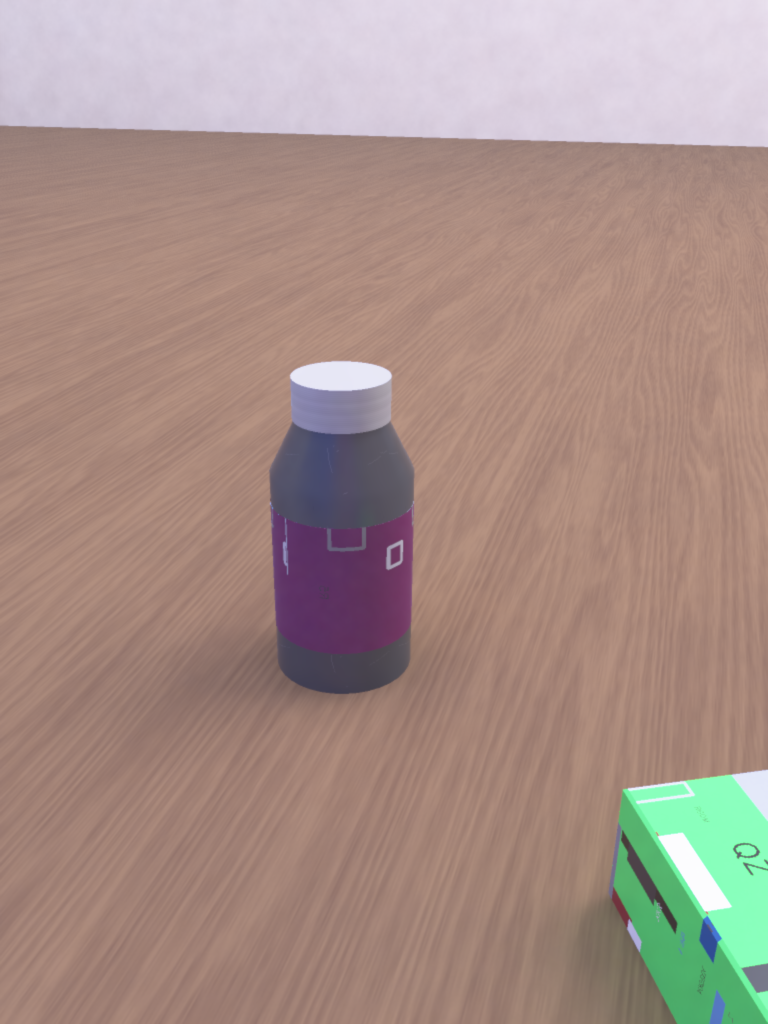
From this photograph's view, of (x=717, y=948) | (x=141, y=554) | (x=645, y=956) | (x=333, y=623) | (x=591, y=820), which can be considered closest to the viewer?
(x=717, y=948)

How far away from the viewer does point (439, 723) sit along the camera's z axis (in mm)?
294

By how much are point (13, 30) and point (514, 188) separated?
86.75 inches

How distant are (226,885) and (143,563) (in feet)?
0.58

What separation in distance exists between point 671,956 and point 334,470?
0.15m

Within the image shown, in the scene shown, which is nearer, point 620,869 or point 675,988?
point 675,988

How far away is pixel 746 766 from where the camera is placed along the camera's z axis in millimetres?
277

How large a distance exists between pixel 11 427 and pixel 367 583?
0.32m

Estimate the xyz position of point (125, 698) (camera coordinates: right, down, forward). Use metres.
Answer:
(-0.081, 0.059, 0.305)

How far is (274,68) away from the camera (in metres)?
2.84

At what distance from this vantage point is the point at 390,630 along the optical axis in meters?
0.30

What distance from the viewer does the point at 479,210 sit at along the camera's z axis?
136.0cm

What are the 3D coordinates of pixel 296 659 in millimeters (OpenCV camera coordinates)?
(-28, 47, 309)

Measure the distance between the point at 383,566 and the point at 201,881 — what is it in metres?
0.10

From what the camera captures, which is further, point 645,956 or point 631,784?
point 631,784

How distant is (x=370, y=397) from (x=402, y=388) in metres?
0.33

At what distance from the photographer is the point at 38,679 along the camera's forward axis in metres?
0.31

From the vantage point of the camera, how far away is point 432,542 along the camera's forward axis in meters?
0.41

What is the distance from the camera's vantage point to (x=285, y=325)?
2.449ft

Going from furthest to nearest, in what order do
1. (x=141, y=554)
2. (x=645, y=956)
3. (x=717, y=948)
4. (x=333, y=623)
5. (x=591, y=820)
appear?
1. (x=141, y=554)
2. (x=333, y=623)
3. (x=591, y=820)
4. (x=645, y=956)
5. (x=717, y=948)

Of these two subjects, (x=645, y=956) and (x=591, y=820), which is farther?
(x=591, y=820)

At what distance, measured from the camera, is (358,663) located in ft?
1.00

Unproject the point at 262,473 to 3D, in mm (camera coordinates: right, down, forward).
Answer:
(-59, -19, 474)
